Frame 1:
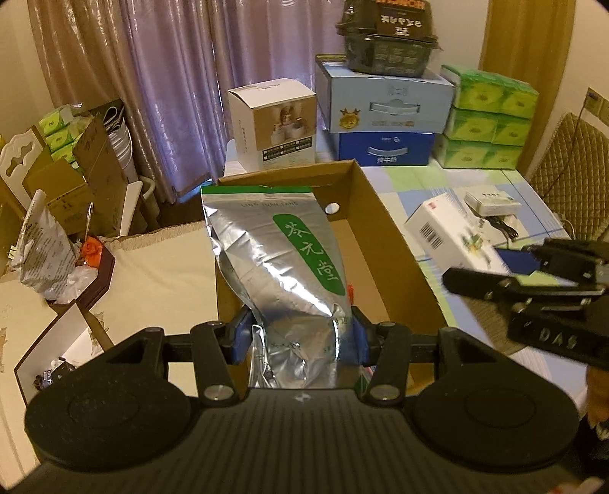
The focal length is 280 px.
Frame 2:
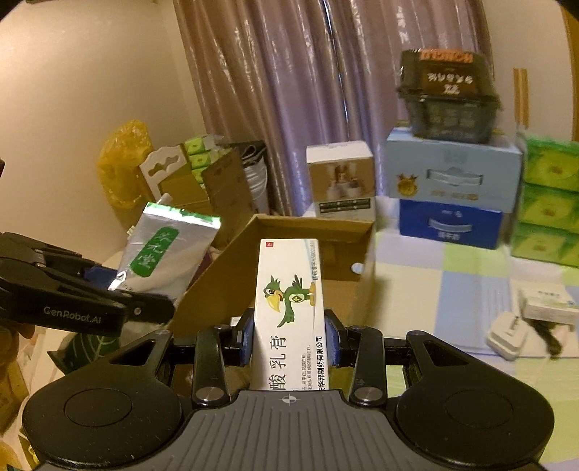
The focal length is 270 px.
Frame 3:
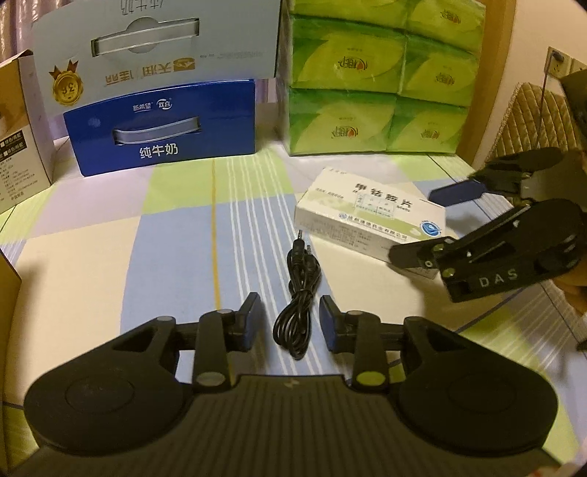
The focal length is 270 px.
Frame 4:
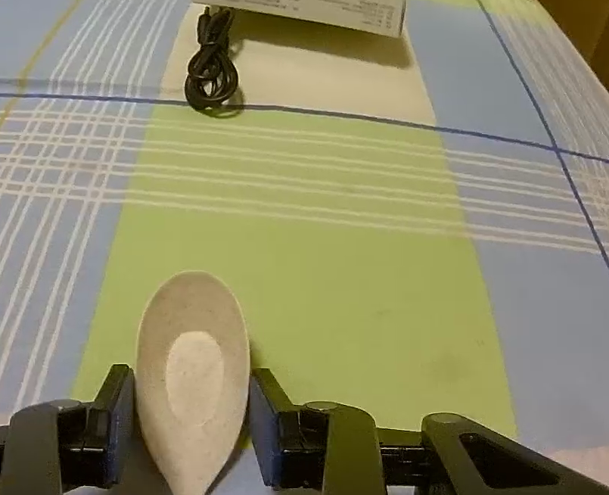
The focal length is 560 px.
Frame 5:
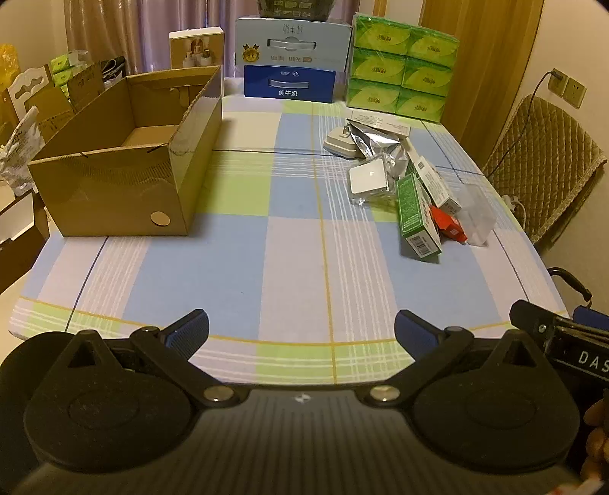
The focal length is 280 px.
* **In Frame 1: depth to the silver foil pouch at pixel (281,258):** 13.5 centimetres
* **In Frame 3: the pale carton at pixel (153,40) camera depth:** 19.2 centimetres
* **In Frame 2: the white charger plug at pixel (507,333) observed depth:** 28.2 centimetres
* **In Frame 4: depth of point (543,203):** 26.8 centimetres
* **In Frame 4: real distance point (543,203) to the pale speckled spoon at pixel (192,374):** 20.2 centimetres
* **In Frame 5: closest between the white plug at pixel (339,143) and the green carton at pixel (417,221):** the green carton
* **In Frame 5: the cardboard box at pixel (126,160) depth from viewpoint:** 24.4 centimetres
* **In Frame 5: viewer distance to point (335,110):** 64.9 centimetres
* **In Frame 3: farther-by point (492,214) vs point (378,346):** 19.0 centimetres
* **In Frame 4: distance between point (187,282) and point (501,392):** 11.8 centimetres
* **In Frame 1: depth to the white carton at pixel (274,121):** 47.5 centimetres
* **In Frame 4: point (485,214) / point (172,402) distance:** 17.2 centimetres
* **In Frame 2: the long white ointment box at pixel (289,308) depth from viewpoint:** 13.3 centimetres
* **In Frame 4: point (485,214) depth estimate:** 25.3 centimetres
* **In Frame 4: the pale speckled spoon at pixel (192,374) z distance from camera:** 14.6 centimetres
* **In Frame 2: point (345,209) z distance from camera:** 56.2 centimetres
